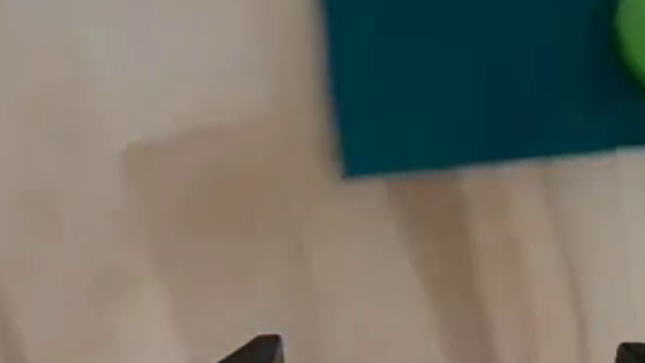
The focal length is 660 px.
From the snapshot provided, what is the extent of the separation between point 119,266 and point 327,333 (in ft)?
0.207

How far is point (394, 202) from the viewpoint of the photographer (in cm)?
19.1

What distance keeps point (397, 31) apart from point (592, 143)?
6.4 cm

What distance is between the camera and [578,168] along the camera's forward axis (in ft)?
0.619

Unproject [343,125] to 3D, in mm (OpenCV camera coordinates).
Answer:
(6, -15, 186)

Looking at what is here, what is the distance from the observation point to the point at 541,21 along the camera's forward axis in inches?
7.13

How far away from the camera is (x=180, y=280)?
0.642ft

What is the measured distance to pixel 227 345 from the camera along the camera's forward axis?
0.199 m

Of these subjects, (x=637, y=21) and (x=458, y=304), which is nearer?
(x=637, y=21)

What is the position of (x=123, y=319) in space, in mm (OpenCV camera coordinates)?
(-58, 41, 198)

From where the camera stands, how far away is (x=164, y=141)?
0.190 m

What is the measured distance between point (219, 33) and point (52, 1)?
0.143 feet

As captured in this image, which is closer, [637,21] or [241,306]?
[637,21]

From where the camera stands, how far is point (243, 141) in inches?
7.46

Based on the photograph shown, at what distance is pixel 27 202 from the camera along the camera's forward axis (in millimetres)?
193

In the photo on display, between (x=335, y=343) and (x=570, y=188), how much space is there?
0.273 feet

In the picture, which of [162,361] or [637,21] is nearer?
[637,21]

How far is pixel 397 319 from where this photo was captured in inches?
7.72

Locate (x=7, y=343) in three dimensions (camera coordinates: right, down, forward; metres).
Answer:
(-0.092, 0.048, 0.200)

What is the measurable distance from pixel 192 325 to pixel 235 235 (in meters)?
0.031

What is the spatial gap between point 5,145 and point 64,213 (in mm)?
23
